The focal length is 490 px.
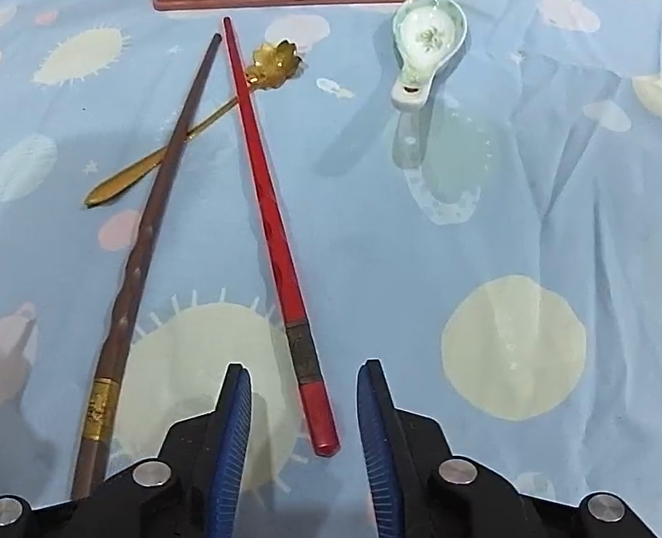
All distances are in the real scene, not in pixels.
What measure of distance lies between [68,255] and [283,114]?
107 mm

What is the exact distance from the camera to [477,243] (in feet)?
0.535

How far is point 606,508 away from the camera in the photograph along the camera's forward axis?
0.066 m

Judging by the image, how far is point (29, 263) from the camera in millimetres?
173

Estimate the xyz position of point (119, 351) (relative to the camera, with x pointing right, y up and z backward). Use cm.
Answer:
(-6.6, -2.6, -14.5)

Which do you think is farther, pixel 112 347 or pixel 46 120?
pixel 46 120

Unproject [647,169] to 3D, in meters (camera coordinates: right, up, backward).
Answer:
(0.129, 0.039, -0.169)

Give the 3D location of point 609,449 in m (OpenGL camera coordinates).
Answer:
(0.081, -0.052, -0.120)

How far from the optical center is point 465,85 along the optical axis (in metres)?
0.209

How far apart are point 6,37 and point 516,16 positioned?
36.3cm

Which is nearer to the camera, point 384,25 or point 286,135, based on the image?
point 286,135

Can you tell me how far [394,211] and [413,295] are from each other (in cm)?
3.5

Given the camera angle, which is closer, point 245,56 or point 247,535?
point 247,535

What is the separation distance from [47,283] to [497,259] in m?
0.163

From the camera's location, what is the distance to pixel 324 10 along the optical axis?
10.08 inches

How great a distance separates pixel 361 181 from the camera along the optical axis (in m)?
0.182

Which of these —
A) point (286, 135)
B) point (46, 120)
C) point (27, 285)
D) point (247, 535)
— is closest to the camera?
point (247, 535)

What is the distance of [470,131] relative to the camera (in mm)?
191

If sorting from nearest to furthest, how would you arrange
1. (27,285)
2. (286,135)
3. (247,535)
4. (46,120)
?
1. (247,535)
2. (27,285)
3. (286,135)
4. (46,120)

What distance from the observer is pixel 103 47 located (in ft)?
0.860

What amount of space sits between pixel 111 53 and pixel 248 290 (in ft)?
0.650

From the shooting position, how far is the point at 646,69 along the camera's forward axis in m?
0.209

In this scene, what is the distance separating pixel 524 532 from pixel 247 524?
0.080 metres
